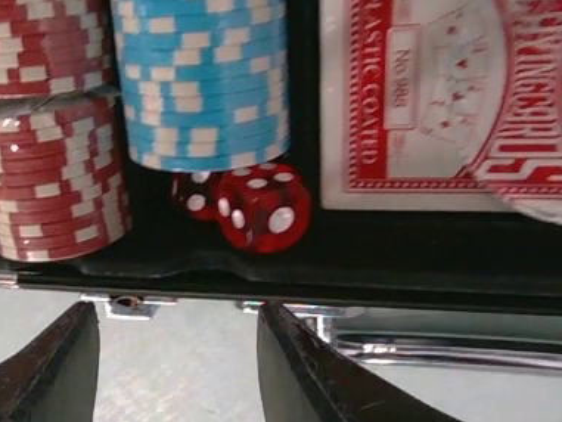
| less depth (the silver handle at [521, 346] vs the card deck at [550, 87]) | the card deck |
| depth reading for the spot at pixel [42, 114] | 14.2 cm |
| d(the card deck at [550, 87], the case at [432, 270]) | 4.6 cm |
| the case at [432, 270] camera distance | 15.1 cm |
| sensor-to-spot at pixel [382, 208] distance | 16.3 cm |
| the spot at pixel [407, 217] distance to camera | 16.3 cm |
| the spot at pixel [505, 151] depth estimate | 15.1 cm |
